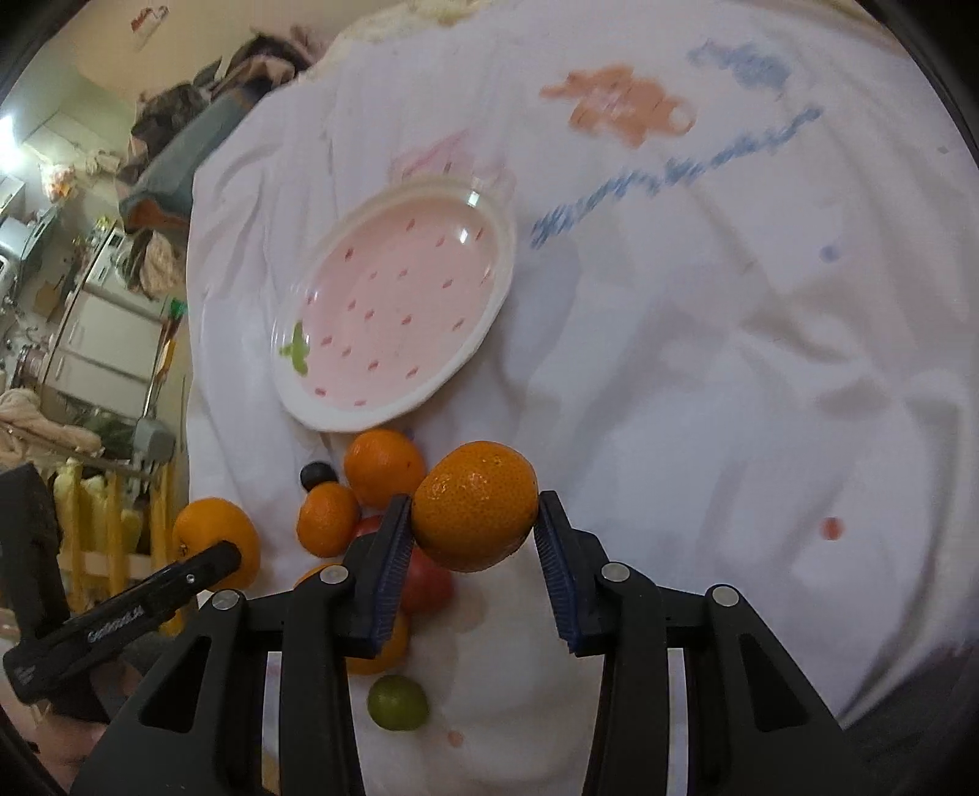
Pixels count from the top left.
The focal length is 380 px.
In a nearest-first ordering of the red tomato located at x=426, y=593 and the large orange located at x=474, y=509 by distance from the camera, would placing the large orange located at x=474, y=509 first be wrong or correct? correct
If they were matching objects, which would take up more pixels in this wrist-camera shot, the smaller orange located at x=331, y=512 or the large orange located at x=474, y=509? the large orange
